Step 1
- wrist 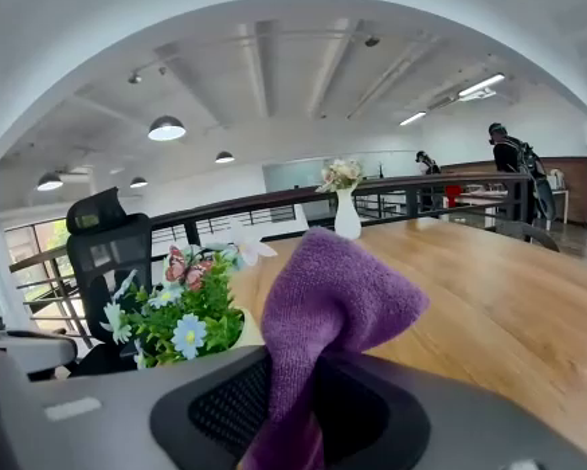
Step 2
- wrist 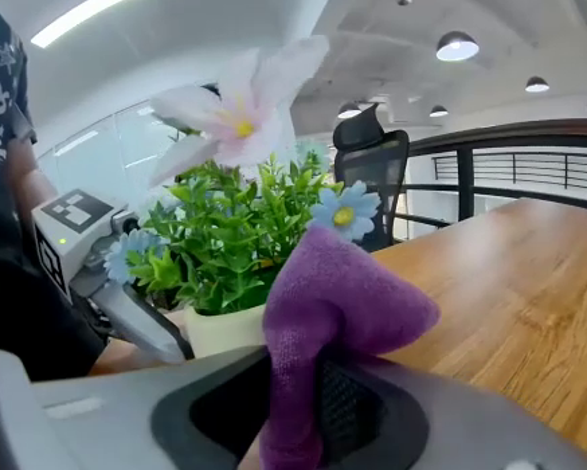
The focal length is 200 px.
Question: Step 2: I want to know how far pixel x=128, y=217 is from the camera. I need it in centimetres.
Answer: 15.7cm

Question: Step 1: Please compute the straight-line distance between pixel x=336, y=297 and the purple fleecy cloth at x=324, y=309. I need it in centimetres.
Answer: 0.8cm

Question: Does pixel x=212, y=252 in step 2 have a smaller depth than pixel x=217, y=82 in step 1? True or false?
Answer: true

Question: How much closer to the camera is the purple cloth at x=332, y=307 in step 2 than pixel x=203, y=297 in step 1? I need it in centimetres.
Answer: 11.0cm

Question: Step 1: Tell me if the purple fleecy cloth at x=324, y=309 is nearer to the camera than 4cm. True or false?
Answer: false

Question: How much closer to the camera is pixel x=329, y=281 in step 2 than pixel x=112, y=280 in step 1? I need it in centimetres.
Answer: 64.7cm

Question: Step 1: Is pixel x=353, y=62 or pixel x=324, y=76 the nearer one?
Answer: pixel x=353, y=62

